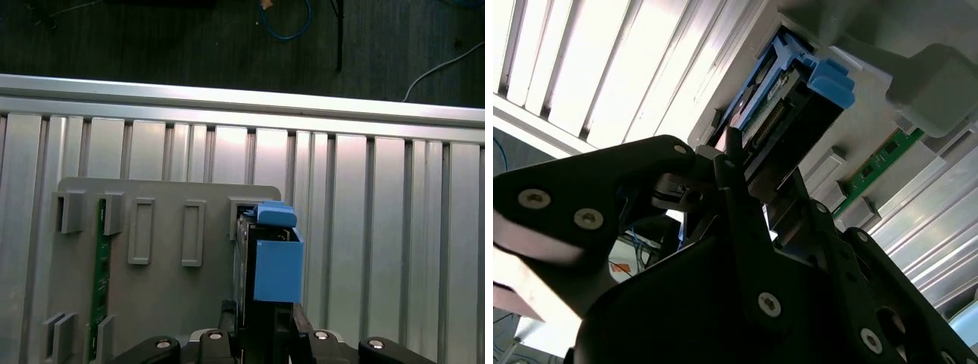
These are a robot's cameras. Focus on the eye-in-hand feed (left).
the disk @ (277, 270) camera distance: 0.13 metres
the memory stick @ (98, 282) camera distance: 0.25 metres
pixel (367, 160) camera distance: 0.30 metres
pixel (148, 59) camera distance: 1.14 metres
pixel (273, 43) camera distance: 1.16 metres
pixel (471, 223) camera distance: 0.30 metres
